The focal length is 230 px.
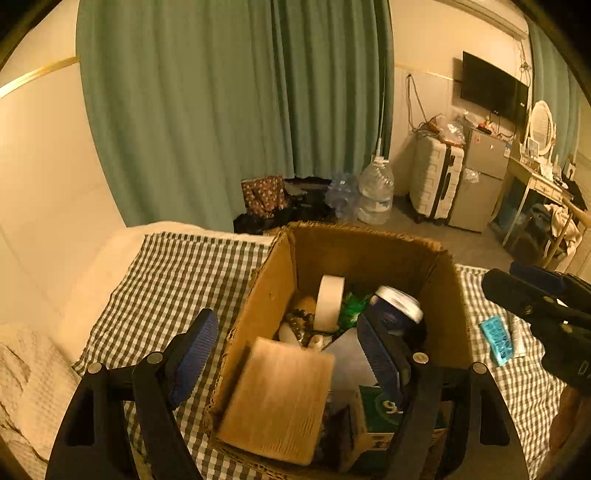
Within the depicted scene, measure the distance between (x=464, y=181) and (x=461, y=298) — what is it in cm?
151.4

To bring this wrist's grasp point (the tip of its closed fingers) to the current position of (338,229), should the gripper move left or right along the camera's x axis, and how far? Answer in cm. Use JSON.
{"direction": "right", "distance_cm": 6.4}

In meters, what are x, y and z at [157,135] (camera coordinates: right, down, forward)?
(-0.456, -0.419, 0.632)

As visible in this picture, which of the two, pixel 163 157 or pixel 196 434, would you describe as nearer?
pixel 196 434

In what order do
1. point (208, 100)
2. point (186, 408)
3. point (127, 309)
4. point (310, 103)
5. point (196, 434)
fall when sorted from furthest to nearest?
point (310, 103)
point (208, 100)
point (127, 309)
point (186, 408)
point (196, 434)

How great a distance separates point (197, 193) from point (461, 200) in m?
1.682

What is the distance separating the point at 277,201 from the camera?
154.8 centimetres

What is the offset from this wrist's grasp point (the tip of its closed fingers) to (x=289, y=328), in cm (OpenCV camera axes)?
(0.4, 6.4, 15.7)

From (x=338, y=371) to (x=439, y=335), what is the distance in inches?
5.18

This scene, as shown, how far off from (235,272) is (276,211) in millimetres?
1020

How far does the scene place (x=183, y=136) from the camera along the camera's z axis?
73.8 centimetres

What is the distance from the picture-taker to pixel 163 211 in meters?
0.760

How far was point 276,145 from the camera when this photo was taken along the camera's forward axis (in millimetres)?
1729

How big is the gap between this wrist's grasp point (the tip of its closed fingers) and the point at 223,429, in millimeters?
120

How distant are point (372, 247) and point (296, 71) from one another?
180.2 cm

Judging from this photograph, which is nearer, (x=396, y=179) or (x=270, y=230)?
(x=270, y=230)

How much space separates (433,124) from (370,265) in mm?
1584

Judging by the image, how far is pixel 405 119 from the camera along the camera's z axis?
1.359 meters

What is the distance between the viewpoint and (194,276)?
0.418m

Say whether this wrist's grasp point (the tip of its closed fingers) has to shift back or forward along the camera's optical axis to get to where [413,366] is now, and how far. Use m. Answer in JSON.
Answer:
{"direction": "back", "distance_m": 0.061}

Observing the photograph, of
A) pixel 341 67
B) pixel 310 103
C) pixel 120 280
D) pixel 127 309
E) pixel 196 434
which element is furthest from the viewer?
pixel 310 103

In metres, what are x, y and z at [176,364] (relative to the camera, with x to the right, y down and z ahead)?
(-0.041, 0.042, 0.071)

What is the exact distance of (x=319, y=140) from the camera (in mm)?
1741

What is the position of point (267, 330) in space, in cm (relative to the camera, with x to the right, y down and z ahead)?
(-2.2, 9.2, 26.3)

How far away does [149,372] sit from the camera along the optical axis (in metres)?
0.063

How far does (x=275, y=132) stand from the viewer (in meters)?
1.654

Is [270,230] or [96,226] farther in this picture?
[270,230]
